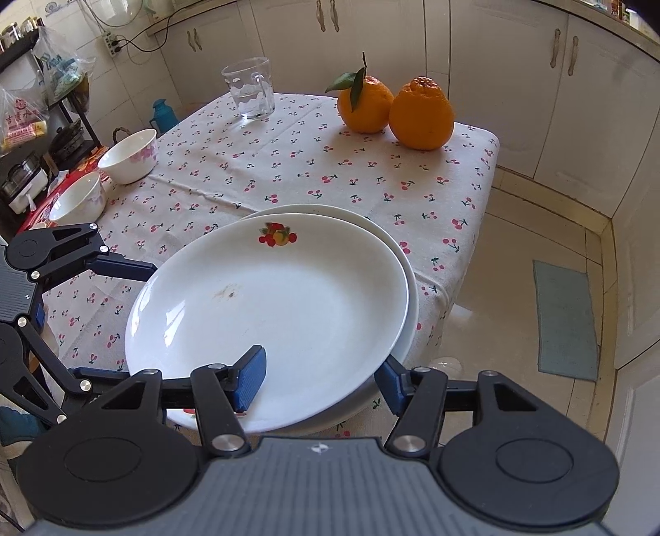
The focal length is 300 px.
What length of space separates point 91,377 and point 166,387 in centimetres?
10.7

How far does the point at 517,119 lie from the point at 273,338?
1.116 metres

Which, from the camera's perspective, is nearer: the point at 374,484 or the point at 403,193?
the point at 374,484

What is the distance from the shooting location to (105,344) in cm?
25.0

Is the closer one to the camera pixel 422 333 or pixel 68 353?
pixel 422 333

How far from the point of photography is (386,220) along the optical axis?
288 millimetres

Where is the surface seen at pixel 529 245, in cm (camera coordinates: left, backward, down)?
(-72.9, -88.6, -13.0)

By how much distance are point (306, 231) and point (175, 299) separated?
0.333ft

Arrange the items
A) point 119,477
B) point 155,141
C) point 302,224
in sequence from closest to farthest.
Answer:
point 119,477 → point 302,224 → point 155,141

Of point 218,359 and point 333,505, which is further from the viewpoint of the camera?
point 218,359

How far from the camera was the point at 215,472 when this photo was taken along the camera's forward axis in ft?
0.155

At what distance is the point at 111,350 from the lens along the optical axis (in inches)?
9.67

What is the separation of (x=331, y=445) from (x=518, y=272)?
39.80 inches

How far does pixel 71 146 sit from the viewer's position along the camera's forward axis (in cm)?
107.1

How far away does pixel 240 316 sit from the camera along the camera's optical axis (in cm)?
18.8

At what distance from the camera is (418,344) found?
0.723ft

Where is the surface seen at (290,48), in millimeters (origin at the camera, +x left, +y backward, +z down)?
(127, -1041, -1017)

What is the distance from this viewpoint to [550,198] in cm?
91.7

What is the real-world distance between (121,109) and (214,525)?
208.9cm

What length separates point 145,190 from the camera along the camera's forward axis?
15.57 inches

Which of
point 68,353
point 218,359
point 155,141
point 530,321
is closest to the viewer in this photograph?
point 218,359

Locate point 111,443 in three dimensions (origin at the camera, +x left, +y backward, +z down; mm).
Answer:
(45, -48, 35)

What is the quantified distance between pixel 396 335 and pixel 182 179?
0.383 metres
